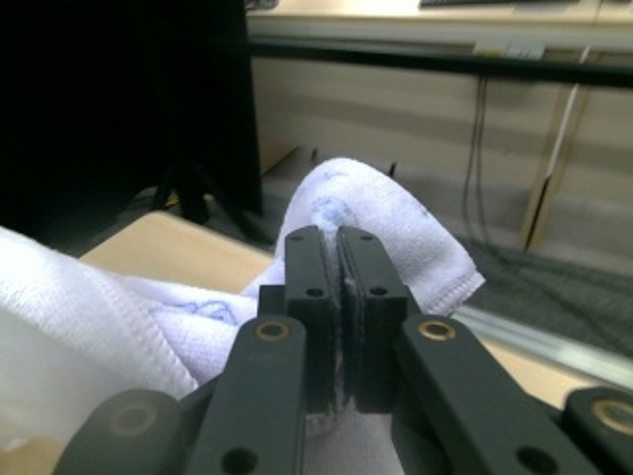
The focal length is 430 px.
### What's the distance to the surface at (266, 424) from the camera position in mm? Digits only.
52

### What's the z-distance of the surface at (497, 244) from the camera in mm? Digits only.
1535

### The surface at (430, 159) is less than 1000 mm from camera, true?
No.

